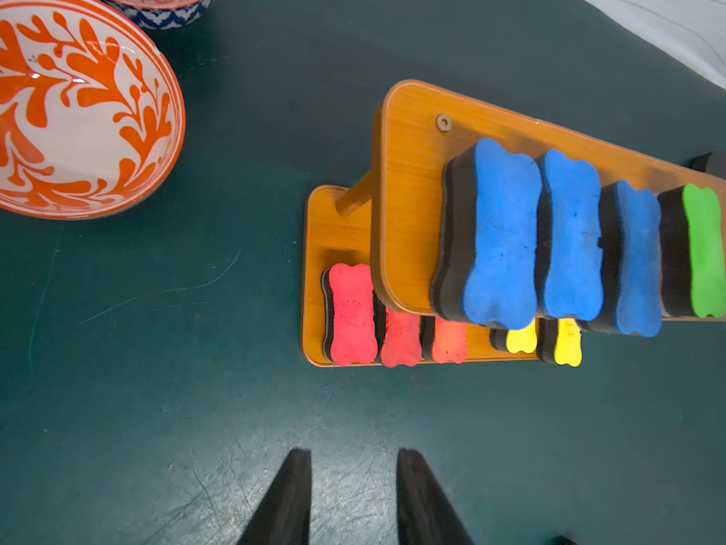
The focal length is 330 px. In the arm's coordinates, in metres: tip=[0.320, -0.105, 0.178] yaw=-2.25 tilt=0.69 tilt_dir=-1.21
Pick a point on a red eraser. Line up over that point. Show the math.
Red eraser: at (349, 347)
Spot straight below the gripper: (269, 379)
Error right in the image ≈ 0.053 m
Error up in the image ≈ 0.022 m
Image right, in the arm's axes = (cos(yaw), sin(yaw)) = (cos(-2.25), sin(-2.25)) = (-0.628, -0.778)
Image up, in the arm's axes = (-sin(yaw), cos(yaw)) = (0.778, -0.628)
Move = error right × image right + error up × image up = 0.053 × (-0.628, -0.778) + 0.022 × (0.778, -0.628) = (-0.016, -0.055) m
New position = tip + move = (0.320, -0.105) + (-0.016, -0.055) = (0.304, -0.160) m
Distance to move = √((-0.016)² + (-0.055)²) = 0.057 m
Lined up before moving (within 0.02 m)? 0.057 ≥ 0.02, so no
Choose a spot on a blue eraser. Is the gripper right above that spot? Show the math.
Blue eraser: at (570, 255)
Spot straight below the gripper: (269, 379)
Error right in the image ≈ 0.103 m
Error up in the image ≈ 0.067 m
Image right, in the arm's axes = (cos(yaw), sin(yaw)) = (cos(-2.25), sin(-2.25)) = (-0.628, -0.778)
Image up, in the arm's axes = (-sin(yaw), cos(yaw)) = (0.778, -0.628)
Move = error right × image right + error up × image up = 0.103 × (-0.628, -0.778) + 0.067 × (0.778, -0.628) = (-0.013, -0.122) m
New position = tip + move = (0.320, -0.105) + (-0.013, -0.122) = (0.307, -0.227) m
Distance to move = √((-0.013)² + (-0.122)²) = 0.123 m
Lined up (within 0.02 m)? 0.123 ≥ 0.02, so no
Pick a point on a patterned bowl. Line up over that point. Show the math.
Patterned bowl: at (41, 93)
Spot straight below the gripper: (269, 379)
Error right in the image ≈ -0.138 m
Error up in the image ≈ 0.164 m
Image right, in the arm's axes = (cos(yaw), sin(yaw)) = (cos(-2.25), sin(-2.25)) = (-0.628, -0.778)
Image up, in the arm's axes = (-sin(yaw), cos(yaw)) = (0.778, -0.628)
Move = error right × image right + error up × image up = -0.138 × (-0.628, -0.778) + 0.164 × (0.778, -0.628) = (0.214, 0.004) m
New position = tip + move = (0.320, -0.105) + (0.214, 0.004) = (0.534, -0.101) m
Distance to move = √(0.214² + 0.004²) = 0.214 m
Lined up before moving (within 0.02 m)? 0.214 ≥ 0.02, so no
